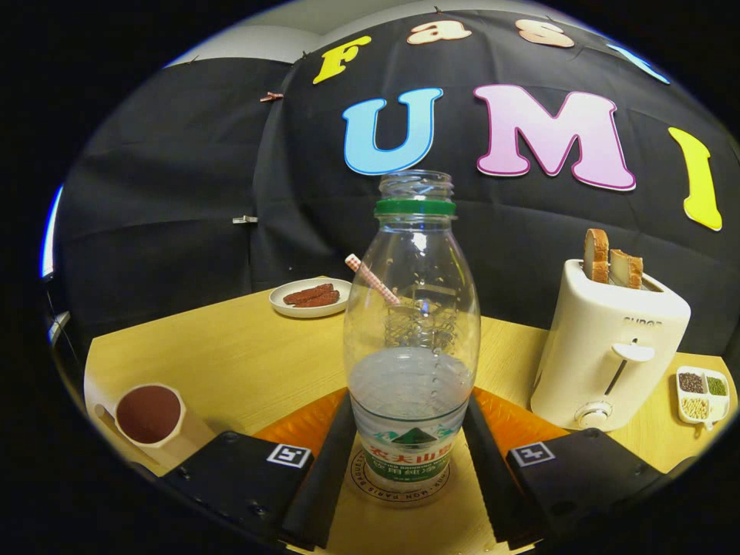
The camera is separated from the checked straw at (367, 274) by 95 millimeters.
The wooden table at (235, 362) is at a depth of 323 millimeters.
Going straight from the checked straw at (367, 274) to the wooden table at (235, 362) covers 340 millimeters.
